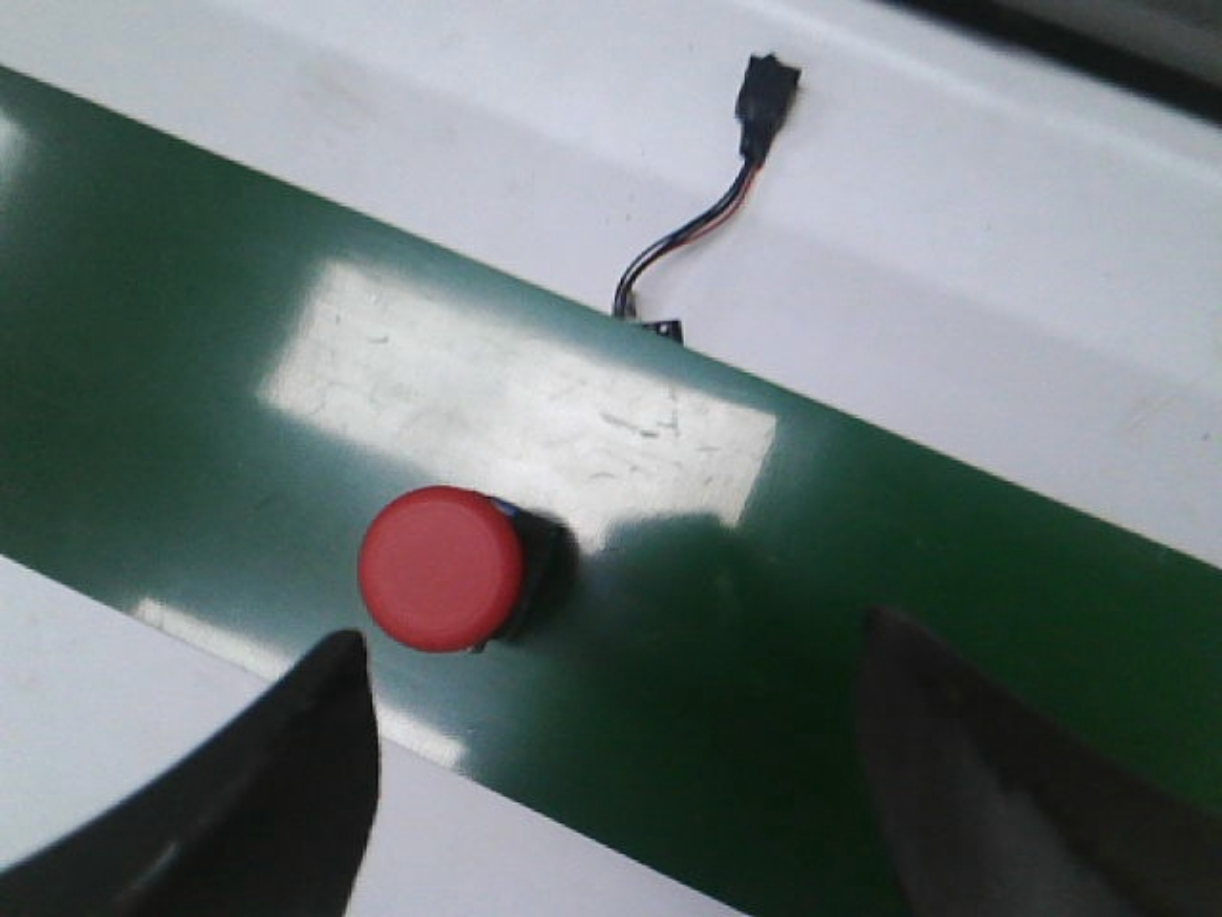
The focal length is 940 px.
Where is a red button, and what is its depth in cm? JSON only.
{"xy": [440, 568], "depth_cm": 17.9}
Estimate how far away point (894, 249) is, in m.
0.36
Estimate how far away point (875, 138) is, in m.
0.37
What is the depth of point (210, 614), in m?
0.29
